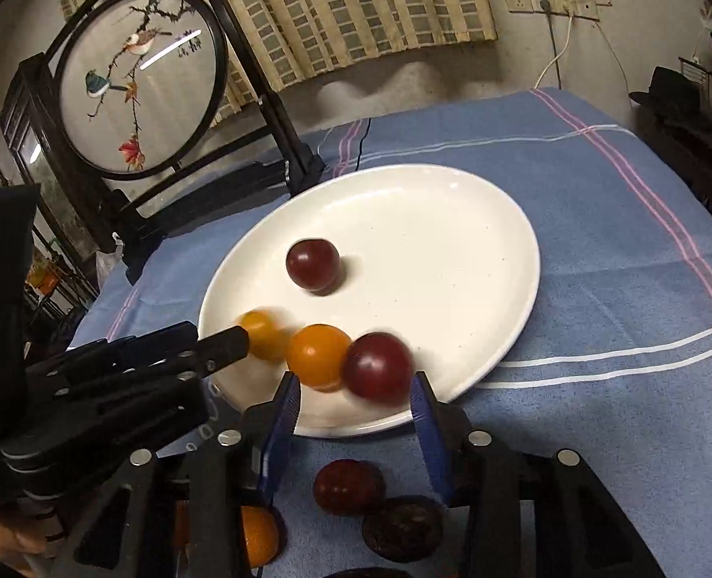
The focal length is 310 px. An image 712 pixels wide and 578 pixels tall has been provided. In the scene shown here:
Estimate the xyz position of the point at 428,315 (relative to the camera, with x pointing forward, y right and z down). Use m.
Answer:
(0.192, 0.046, 0.017)

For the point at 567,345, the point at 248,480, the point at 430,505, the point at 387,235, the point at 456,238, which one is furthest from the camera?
the point at 387,235

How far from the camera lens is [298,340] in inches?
6.56

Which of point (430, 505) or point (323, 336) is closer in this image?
point (430, 505)

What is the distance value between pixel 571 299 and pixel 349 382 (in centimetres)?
15.0

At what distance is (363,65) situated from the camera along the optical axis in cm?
78.4

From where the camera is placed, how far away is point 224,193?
39.7 cm

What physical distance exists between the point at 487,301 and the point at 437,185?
0.128 meters

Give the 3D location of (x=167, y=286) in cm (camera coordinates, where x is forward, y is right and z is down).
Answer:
(35.5, -25.0, -0.6)

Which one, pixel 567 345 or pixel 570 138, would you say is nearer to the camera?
pixel 567 345

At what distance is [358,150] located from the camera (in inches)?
16.56

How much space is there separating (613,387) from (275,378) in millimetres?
207

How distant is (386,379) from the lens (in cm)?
13.9

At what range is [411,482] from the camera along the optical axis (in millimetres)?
131

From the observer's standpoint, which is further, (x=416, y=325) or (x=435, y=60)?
(x=435, y=60)

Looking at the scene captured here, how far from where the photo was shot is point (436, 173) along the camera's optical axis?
258mm

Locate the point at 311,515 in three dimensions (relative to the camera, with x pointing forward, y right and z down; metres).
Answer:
(0.132, -0.024, 0.121)

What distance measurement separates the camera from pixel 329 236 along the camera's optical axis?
0.287 metres

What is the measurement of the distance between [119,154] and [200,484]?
1.576ft

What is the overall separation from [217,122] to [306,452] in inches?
37.60

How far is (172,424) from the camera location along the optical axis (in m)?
0.084

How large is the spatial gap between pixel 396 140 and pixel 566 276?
32.1 centimetres

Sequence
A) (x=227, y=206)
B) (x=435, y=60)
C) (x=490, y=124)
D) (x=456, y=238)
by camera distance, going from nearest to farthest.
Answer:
(x=456, y=238), (x=490, y=124), (x=227, y=206), (x=435, y=60)
